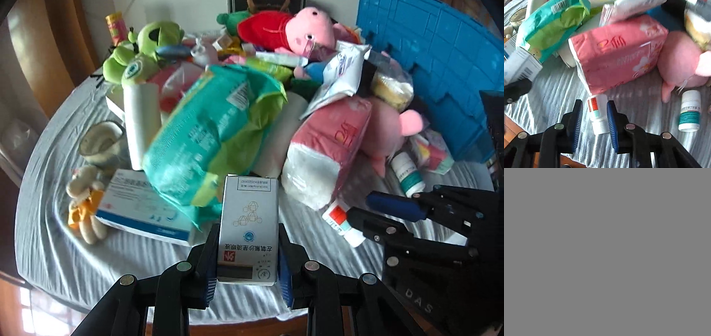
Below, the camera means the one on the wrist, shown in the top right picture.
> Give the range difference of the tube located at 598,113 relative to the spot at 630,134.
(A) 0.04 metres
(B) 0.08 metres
(B) 0.08 metres
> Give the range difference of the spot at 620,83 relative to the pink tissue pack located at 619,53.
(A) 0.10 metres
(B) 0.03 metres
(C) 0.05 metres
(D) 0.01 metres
(C) 0.05 metres
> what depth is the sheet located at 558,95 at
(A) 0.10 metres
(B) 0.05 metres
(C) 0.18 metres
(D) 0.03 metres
(C) 0.18 metres
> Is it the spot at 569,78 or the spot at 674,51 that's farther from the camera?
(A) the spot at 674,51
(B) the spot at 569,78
(B) the spot at 569,78
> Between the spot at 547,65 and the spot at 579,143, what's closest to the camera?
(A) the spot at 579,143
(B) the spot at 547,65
(A) the spot at 579,143
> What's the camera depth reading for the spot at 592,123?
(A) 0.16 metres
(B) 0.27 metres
(A) 0.16 metres
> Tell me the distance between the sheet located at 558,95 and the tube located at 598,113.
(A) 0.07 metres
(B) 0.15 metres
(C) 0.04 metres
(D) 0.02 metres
(A) 0.07 metres
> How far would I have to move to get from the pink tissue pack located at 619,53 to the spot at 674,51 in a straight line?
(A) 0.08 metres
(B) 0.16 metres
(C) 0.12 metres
(A) 0.08 metres
